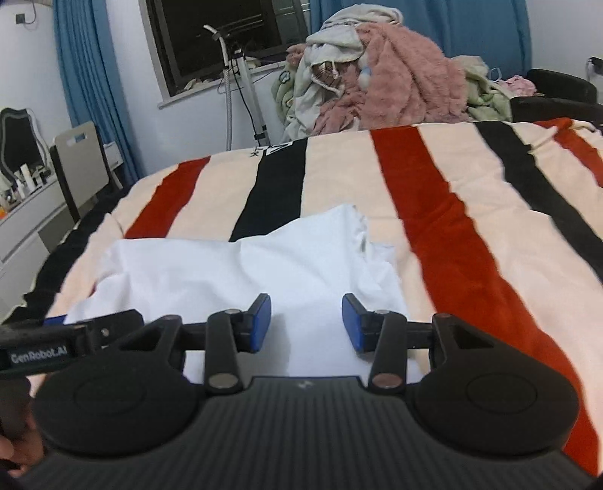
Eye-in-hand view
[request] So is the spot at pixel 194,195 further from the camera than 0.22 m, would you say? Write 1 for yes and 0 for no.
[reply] 1
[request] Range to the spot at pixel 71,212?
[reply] 91.6 cm
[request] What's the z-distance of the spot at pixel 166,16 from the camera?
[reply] 121.4 cm
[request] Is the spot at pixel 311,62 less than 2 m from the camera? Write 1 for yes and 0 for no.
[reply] 1
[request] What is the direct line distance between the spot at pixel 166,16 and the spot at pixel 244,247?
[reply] 191.6 cm
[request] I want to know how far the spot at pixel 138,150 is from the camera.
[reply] 160.3 cm
